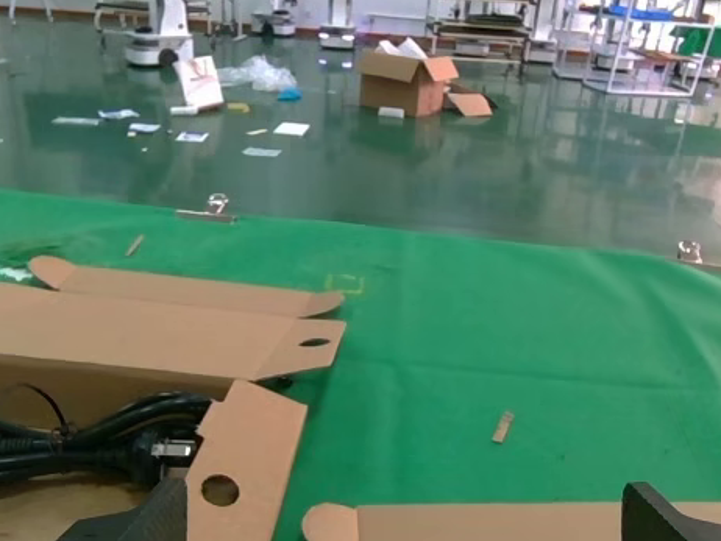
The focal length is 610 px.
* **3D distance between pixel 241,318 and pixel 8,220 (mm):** 355
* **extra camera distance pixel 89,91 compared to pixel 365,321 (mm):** 3539
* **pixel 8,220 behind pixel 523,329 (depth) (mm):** 122
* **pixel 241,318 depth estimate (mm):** 541
